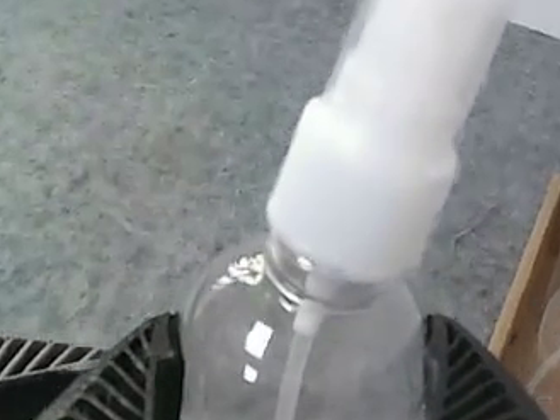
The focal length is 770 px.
1. So how far away from us is the surface at <96, 281> in this picture?
14.5in.
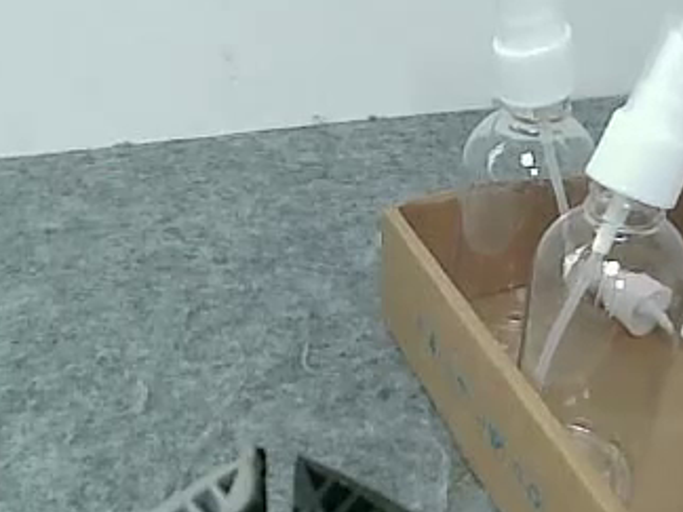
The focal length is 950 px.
2. So how far away from us is the box at <511, 428> in this picture?
10.7in.
